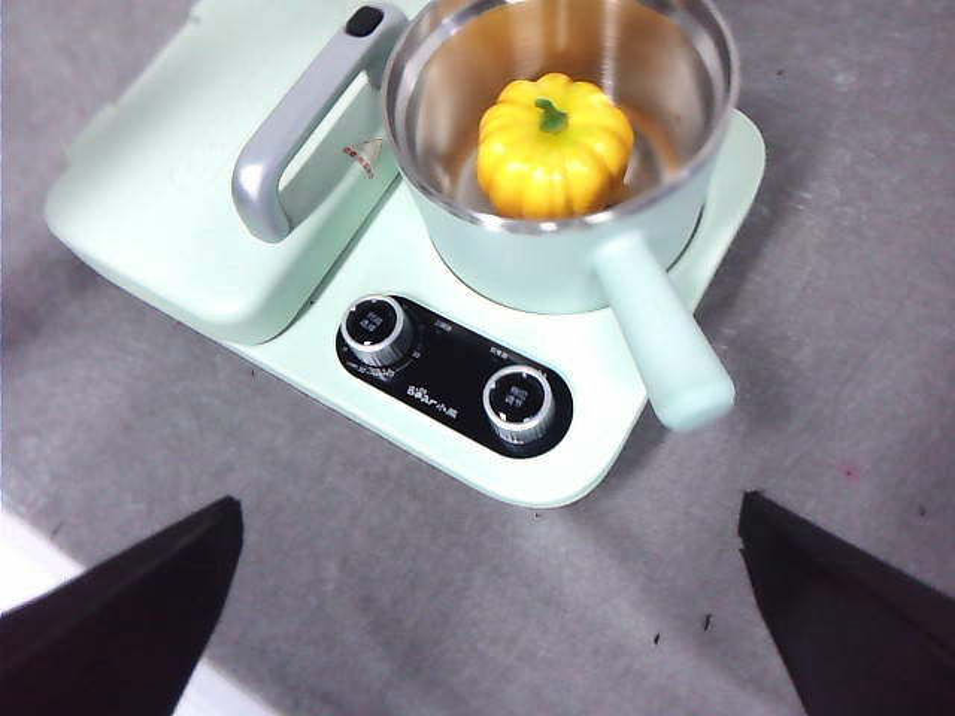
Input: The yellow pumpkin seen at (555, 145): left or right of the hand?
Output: Right.
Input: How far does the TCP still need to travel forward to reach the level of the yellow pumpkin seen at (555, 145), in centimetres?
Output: Roughly 23 cm.
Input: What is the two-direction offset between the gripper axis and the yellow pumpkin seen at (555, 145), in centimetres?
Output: 3 cm right; 5 cm up.
